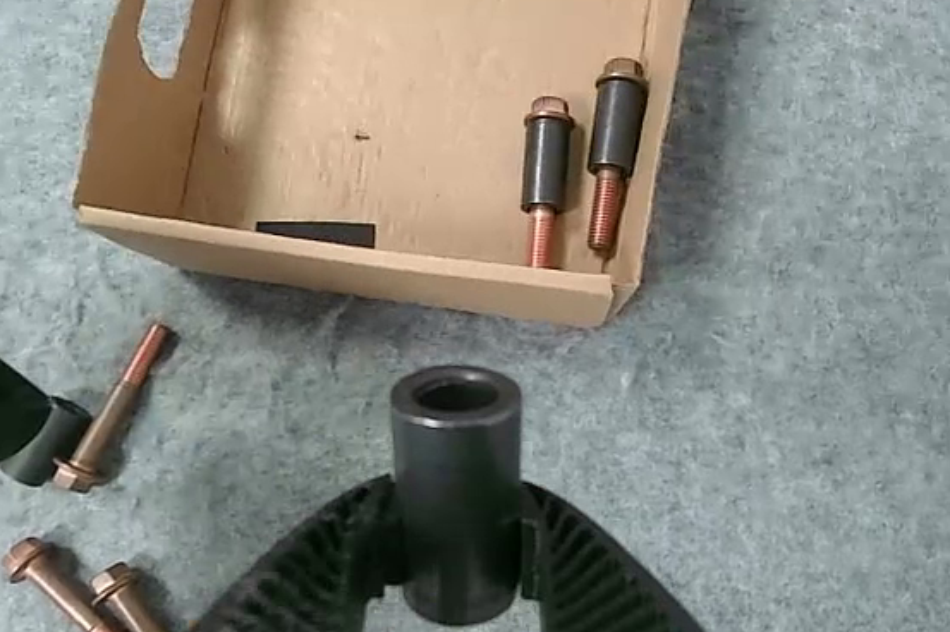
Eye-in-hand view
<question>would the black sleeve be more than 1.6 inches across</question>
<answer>No.</answer>
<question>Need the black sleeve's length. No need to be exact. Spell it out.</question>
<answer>Two inches.</answer>
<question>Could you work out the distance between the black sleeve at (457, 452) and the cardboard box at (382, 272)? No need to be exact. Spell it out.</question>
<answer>Six inches.</answer>
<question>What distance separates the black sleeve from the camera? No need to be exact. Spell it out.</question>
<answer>Five inches.</answer>
